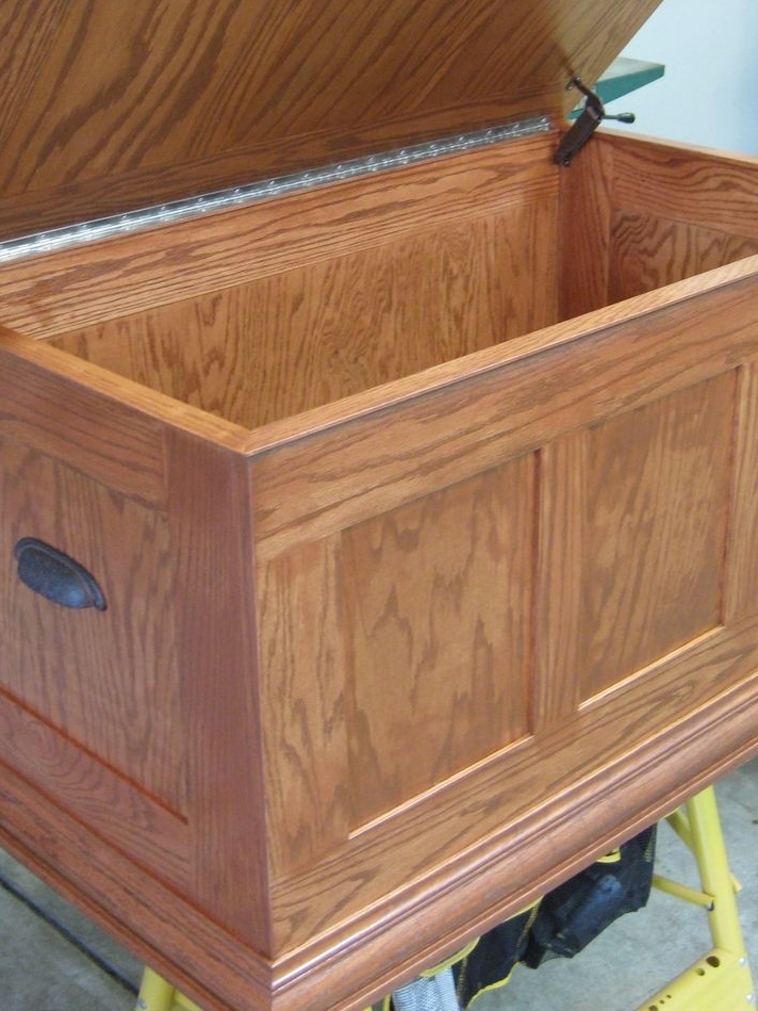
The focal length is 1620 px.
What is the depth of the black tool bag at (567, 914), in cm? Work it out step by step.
Edge pixels: (457, 992), (654, 863)
True size ≈ 28.3 cm
Size in pixels = √((654 − 457)² + (992 − 863)²) = 235 px
Distance from the camera = focal length × true size / size in pixels = 1620 × 28.3 / 235 = 195.1 cm
